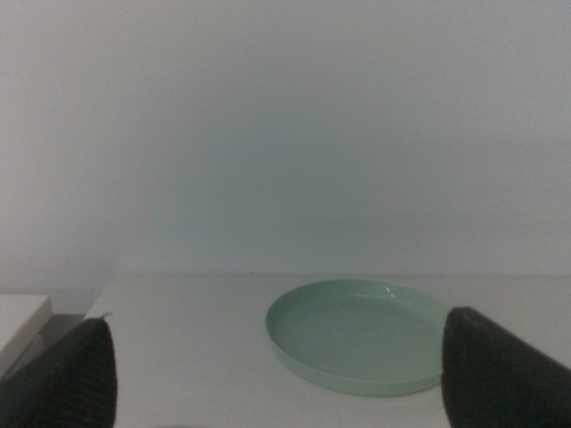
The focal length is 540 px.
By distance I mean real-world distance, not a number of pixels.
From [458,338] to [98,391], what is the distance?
73 mm

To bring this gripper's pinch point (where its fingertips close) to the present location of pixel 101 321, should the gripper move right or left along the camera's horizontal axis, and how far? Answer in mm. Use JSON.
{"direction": "left", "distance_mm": 38}

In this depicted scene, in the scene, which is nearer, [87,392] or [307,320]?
[87,392]

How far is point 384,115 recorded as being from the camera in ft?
2.007

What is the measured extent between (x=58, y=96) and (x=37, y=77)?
29mm

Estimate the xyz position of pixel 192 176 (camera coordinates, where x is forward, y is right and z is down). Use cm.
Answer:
(62.5, -10.9, -4.4)

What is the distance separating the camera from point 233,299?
609 mm

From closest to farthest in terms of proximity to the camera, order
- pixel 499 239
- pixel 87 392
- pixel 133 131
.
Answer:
pixel 87 392, pixel 133 131, pixel 499 239

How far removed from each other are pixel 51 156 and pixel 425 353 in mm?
458

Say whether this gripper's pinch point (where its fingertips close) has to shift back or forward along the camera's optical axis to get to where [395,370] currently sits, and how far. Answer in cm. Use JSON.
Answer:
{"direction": "forward", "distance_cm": 35.7}

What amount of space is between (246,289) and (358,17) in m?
0.325

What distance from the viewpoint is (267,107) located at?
601 mm

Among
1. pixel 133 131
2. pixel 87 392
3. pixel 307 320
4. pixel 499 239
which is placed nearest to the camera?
pixel 87 392

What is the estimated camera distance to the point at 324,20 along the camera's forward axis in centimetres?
57.2

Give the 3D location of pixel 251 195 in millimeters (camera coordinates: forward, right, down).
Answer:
(636, -40, -22)

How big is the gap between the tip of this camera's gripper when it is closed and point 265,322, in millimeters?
408

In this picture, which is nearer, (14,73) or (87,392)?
(87,392)

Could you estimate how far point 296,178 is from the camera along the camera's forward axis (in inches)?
24.86

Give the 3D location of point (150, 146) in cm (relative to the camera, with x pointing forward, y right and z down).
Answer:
(61.2, -15.5, -7.7)

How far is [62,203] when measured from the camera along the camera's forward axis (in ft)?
2.084

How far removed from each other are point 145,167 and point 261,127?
0.465 feet

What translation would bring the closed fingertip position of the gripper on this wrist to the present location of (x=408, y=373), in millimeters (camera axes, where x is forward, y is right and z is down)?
(351, 107, 109)

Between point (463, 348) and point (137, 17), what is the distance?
1.803ft

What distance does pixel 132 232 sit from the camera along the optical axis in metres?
0.650

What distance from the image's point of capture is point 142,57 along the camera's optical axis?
580 mm

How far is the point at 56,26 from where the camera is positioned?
1.866 ft
